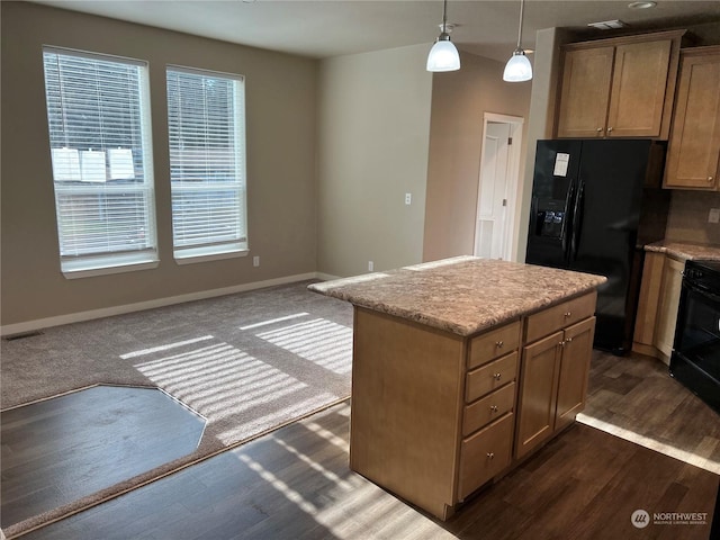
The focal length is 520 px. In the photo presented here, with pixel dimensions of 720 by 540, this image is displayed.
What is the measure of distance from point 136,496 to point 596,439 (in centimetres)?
239

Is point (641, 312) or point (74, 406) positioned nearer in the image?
point (74, 406)

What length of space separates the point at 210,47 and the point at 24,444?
408 cm

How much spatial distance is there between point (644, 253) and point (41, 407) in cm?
436

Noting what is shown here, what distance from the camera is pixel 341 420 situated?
302 cm

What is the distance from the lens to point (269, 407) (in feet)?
10.3

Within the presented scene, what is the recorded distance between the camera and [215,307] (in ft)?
17.3

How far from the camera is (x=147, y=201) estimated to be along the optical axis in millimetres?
5047

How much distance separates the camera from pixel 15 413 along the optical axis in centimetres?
300

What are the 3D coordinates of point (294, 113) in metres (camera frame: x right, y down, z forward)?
(-0.78, -1.87, 6.14)

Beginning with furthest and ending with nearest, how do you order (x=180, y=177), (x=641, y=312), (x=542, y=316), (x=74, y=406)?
(x=180, y=177), (x=641, y=312), (x=74, y=406), (x=542, y=316)

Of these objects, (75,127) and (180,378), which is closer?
(180,378)

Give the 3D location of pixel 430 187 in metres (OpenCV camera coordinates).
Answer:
(0.73, -0.86, 5.38)

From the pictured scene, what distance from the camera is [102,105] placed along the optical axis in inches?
181

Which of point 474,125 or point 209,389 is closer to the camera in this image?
point 209,389

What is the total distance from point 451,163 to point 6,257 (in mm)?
4241

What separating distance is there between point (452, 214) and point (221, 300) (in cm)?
270

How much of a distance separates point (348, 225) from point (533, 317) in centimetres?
405

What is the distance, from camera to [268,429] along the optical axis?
9.47 ft

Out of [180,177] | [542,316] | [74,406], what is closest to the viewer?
[542,316]

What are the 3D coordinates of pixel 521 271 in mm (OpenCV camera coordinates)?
(902, 9, 2885)

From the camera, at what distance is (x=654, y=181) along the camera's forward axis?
3.99m

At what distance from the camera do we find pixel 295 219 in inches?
251
